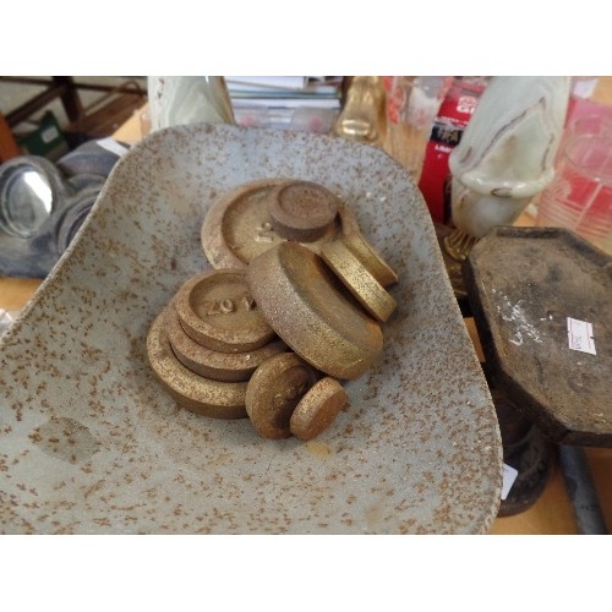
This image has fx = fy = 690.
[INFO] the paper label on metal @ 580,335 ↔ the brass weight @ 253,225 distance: 6.6 inches
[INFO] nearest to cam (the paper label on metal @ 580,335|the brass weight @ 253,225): the paper label on metal
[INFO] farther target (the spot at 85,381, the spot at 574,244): the spot at 574,244
